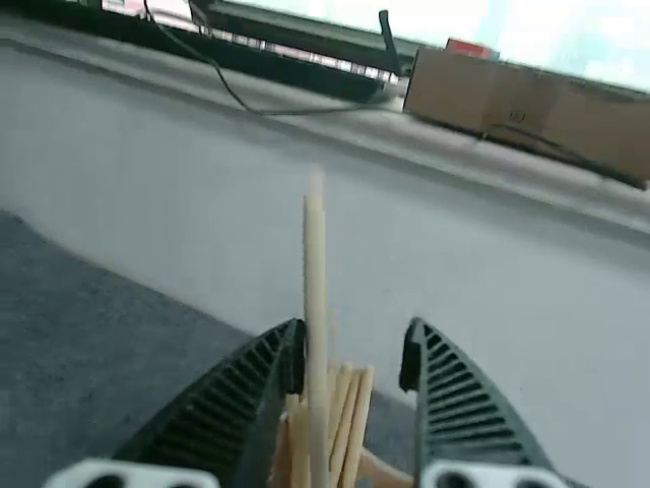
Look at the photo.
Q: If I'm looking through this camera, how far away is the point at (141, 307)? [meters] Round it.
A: 0.50 meters
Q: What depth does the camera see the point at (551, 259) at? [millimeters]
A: 350 millimeters
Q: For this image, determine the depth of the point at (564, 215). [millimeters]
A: 334 millimeters
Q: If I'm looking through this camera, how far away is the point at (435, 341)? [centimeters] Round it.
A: 12 centimeters
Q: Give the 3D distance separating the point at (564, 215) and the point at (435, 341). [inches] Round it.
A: 10 inches
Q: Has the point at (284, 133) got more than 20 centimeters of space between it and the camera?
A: Yes
